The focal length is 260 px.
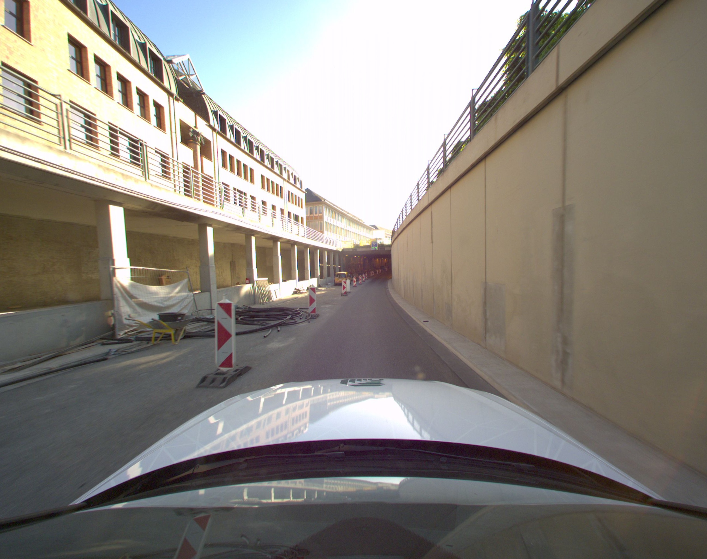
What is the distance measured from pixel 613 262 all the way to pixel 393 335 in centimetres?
509

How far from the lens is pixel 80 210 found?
26.9 feet

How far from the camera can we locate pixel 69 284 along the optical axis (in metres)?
10.1

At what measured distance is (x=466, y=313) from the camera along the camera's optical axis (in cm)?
619

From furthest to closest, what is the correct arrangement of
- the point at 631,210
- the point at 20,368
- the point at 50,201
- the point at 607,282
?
1. the point at 50,201
2. the point at 20,368
3. the point at 607,282
4. the point at 631,210

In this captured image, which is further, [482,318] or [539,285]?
[482,318]

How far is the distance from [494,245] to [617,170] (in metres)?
2.38

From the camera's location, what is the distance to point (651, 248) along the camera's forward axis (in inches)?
85.7

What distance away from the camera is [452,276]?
704cm

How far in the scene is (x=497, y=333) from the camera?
4801 mm

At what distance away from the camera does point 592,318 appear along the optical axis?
2.76m

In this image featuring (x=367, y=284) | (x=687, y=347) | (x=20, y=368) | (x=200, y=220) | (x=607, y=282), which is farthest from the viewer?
(x=367, y=284)

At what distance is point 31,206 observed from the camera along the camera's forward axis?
24.2 ft

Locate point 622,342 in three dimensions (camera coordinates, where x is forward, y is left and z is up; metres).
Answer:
(2.44, -2.43, -0.59)

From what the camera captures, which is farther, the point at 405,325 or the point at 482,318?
the point at 405,325

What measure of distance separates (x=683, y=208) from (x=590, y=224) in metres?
0.80

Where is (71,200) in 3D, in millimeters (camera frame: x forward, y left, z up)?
(7120, 7723, 2047)

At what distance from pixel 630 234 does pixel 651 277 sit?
1.32 feet

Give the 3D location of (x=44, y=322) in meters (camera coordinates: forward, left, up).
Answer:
(5.37, 6.36, -0.90)

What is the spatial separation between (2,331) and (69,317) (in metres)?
1.08

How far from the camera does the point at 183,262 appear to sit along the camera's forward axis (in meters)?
16.3

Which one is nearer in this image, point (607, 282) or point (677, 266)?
point (677, 266)

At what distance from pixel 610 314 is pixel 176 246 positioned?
18.8 m
